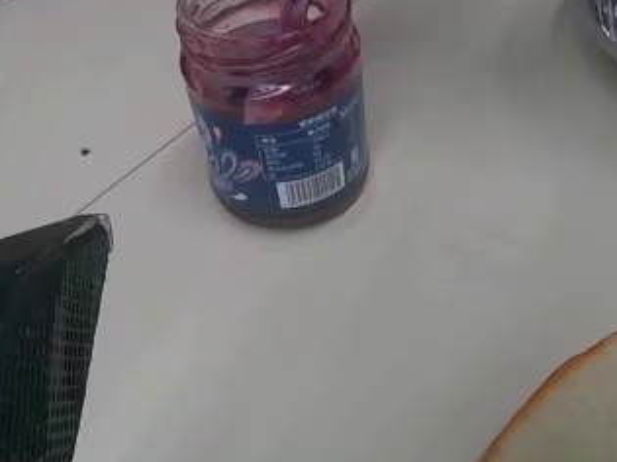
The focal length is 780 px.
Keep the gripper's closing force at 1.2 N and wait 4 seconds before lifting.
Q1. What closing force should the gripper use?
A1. 1.2 N

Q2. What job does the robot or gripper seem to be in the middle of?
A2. Probably spreading jam on bread

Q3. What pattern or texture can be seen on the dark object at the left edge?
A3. It has a fine mesh or grid texture.

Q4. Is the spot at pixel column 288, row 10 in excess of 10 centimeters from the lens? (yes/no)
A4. Yes

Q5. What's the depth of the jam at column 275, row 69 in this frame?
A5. 22.1 centimeters

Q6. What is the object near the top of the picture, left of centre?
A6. It is an open glass jar with a blue label.

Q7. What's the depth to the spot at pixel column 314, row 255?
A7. 26.4 centimeters

